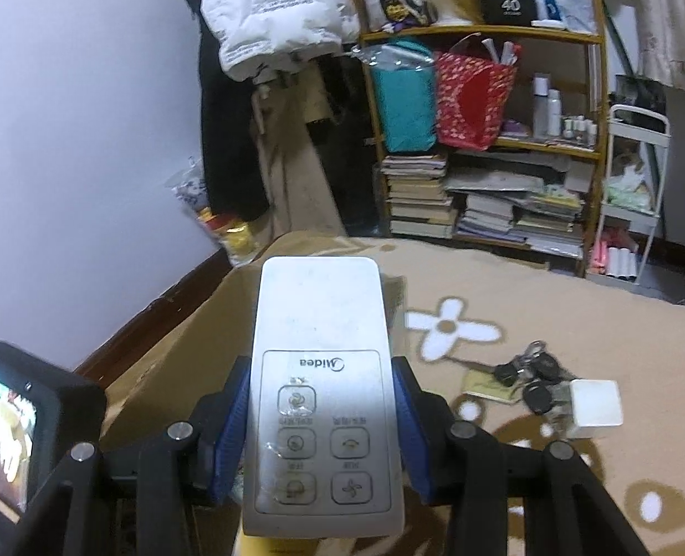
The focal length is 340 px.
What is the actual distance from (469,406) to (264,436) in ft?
0.71

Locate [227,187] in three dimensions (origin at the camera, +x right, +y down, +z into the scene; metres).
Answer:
(-0.344, -0.274, 0.968)

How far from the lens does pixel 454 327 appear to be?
1.103 ft

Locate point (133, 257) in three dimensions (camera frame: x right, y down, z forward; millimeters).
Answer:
(-696, -68, 990)

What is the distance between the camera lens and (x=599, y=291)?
337 millimetres

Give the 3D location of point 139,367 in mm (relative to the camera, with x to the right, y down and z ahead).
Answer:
(-259, 116, 373)

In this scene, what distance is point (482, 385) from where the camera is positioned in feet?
0.88

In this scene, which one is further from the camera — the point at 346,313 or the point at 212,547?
the point at 212,547

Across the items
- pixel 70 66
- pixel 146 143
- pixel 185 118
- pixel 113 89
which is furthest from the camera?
pixel 185 118

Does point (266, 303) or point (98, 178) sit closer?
point (266, 303)

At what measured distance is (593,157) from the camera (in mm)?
703

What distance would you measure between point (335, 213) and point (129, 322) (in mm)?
805

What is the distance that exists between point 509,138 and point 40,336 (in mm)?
1510

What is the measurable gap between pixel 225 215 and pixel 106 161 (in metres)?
0.44

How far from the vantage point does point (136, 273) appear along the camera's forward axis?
1.01m

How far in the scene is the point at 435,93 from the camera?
785mm

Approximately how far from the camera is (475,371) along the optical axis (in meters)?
0.28

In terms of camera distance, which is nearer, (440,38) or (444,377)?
(444,377)

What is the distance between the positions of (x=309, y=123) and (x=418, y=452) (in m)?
1.04

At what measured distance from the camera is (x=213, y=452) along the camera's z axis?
0.07m

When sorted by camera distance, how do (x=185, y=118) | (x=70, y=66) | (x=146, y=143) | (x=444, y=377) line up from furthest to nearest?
(x=185, y=118) > (x=146, y=143) > (x=70, y=66) > (x=444, y=377)

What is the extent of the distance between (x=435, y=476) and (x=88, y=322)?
3.881 feet

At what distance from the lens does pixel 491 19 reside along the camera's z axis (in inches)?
25.25
